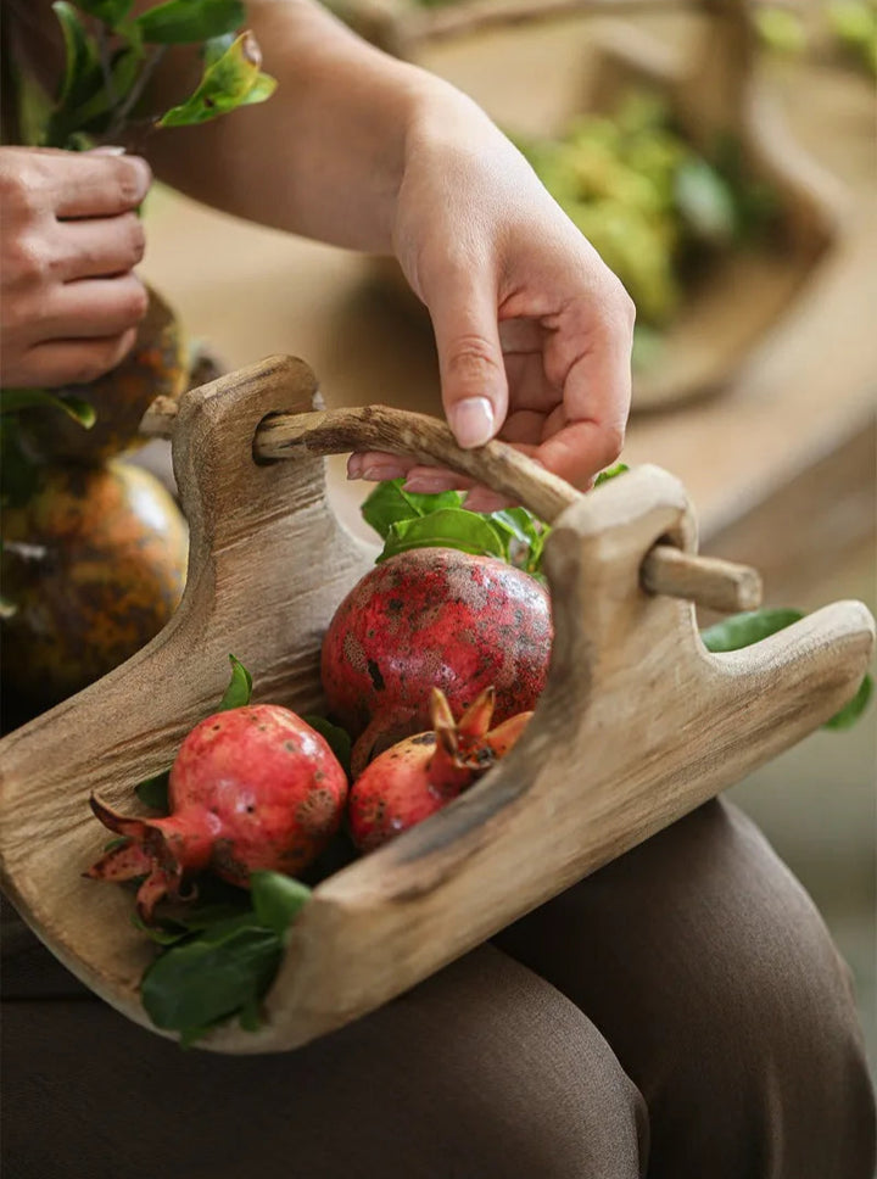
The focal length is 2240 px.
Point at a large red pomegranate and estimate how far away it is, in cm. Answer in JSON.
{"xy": [233, 806], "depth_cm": 79.3}
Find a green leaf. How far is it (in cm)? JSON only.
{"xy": [210, 978], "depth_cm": 75.9}
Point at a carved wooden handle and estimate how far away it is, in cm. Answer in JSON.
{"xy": [486, 470], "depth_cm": 81.8}
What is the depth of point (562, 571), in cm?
75.9
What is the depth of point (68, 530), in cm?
108.3
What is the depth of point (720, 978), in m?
0.935
